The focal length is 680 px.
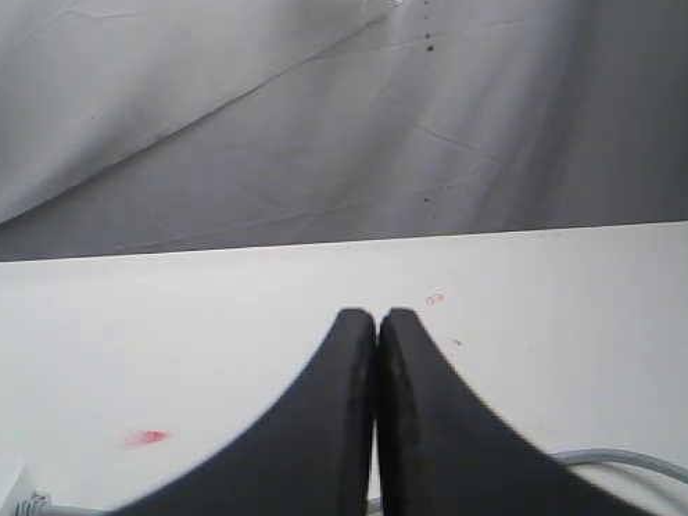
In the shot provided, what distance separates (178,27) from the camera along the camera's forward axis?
3.148ft

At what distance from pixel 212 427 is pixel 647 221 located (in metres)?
0.872

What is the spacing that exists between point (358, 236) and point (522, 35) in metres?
0.402

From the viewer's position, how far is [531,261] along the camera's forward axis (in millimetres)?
640

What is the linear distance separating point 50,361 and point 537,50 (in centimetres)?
77.6

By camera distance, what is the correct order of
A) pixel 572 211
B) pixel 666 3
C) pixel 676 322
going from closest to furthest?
pixel 676 322 < pixel 666 3 < pixel 572 211

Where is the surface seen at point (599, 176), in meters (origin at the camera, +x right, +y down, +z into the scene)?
(0.405, -0.128, 1.066)

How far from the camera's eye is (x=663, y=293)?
570 millimetres

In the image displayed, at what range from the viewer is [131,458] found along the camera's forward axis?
446 mm

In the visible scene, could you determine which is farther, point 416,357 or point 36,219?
point 36,219

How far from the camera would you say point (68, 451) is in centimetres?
45.8

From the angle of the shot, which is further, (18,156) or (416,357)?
(18,156)

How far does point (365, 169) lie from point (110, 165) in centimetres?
39.1

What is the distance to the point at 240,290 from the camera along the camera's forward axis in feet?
2.082

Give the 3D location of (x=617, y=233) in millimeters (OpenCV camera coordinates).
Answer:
(275, -24, 681)

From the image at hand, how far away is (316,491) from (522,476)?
0.020 m

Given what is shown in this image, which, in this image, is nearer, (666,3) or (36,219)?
(666,3)

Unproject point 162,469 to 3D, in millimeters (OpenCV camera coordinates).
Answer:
(-110, 128, 435)

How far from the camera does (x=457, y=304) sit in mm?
581

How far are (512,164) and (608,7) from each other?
26.5 cm

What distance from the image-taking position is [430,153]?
3.469ft

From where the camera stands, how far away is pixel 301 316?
1.918ft

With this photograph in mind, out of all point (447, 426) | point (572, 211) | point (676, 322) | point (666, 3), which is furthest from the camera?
point (572, 211)
